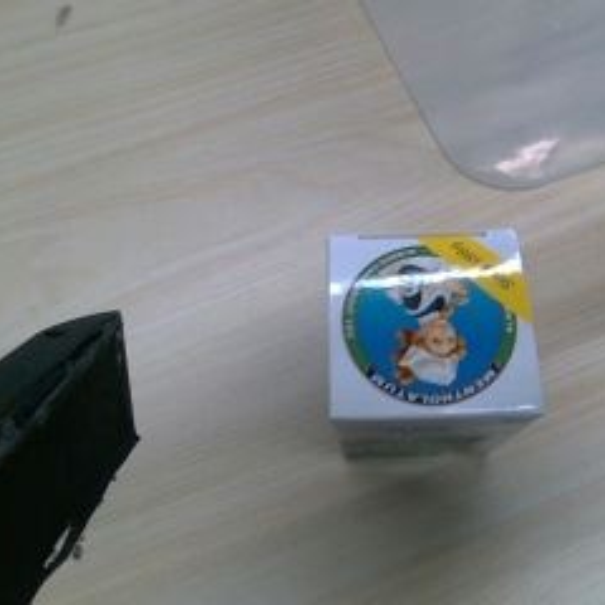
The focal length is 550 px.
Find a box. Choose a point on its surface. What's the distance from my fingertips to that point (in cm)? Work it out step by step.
Where the fingertips would meet: pixel (394, 339), depth ≈ 11.4 cm
Box: pixel (434, 374), depth ≈ 11.8 cm
Forward = object depth - fingertip depth = 11.8 - 11.4 = 0.4 cm
Right of the fingertips ≈ 0.9 cm
Down from the fingertips ≈ 0.8 cm
Total distance = √(forward² + right² + down²) = √(0.4² + 0.9² + 0.8²) = 1.3 cm
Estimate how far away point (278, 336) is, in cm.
19.2
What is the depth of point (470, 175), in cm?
21.2
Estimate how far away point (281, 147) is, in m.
0.224
